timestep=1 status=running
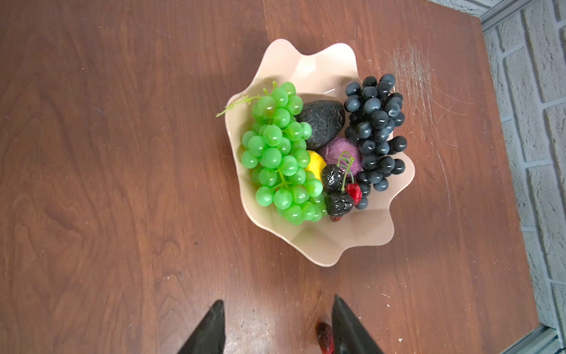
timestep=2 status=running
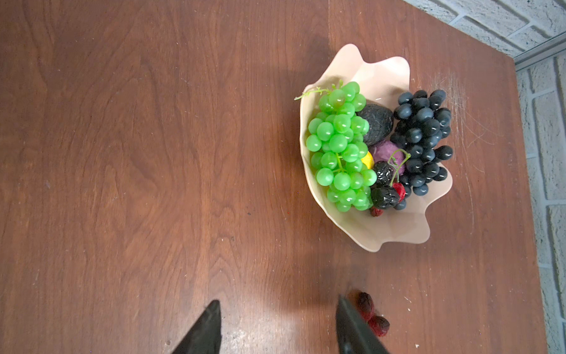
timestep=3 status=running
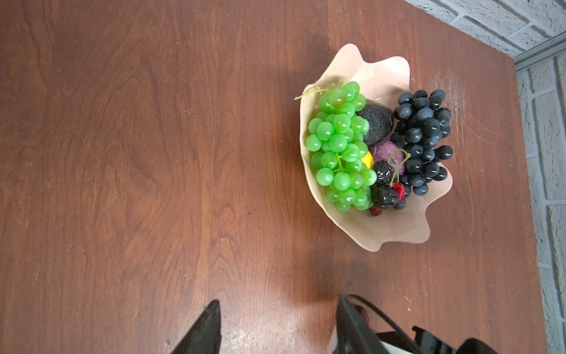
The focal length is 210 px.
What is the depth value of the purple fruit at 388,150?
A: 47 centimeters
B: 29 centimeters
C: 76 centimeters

B: 29 centimeters

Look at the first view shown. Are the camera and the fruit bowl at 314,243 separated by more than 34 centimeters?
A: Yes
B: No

B: No

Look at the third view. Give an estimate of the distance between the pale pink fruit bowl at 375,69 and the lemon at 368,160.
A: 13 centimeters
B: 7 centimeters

A: 13 centimeters

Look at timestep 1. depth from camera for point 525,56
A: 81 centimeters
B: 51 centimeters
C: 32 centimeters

B: 51 centimeters

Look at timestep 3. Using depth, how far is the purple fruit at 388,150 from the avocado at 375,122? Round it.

4 centimeters

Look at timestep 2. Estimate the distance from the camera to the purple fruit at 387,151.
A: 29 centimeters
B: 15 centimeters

A: 29 centimeters

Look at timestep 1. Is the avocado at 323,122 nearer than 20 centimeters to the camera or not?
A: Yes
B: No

B: No

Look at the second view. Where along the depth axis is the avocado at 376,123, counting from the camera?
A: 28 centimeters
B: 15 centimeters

A: 28 centimeters

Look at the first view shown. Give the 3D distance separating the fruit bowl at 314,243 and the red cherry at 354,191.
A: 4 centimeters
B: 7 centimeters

B: 7 centimeters

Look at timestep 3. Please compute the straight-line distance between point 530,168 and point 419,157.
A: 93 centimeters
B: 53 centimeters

B: 53 centimeters

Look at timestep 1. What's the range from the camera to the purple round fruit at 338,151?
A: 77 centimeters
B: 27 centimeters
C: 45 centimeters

B: 27 centimeters

